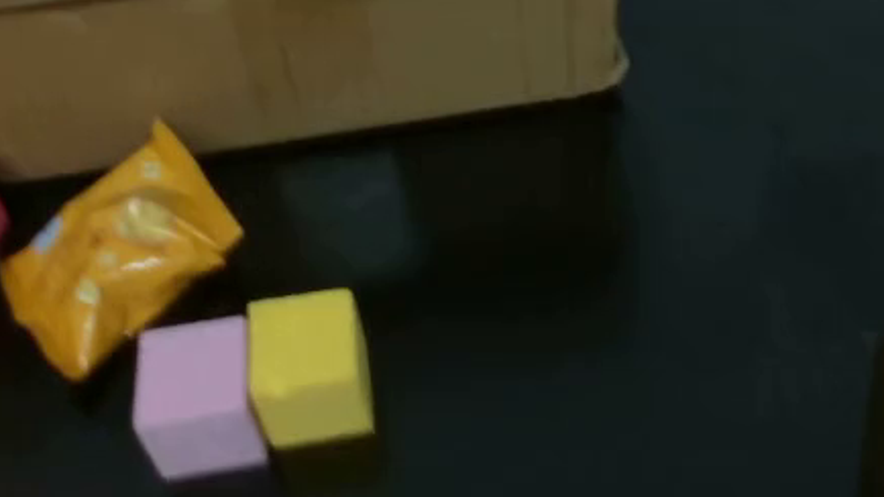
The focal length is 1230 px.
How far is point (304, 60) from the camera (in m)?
0.489
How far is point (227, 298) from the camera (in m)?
0.469
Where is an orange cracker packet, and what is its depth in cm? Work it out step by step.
Position in the image: (151, 227)
Opposite edges: (29, 326), (206, 179)
Apparent size = √((206 − 29)² + (326 − 179)²) = 230 px
Actual size ≈ 8.2 cm
Distance = focal length × actual size / apparent size = 1230 × 8.2 / 230 = 43.9 cm
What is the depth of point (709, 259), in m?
0.465
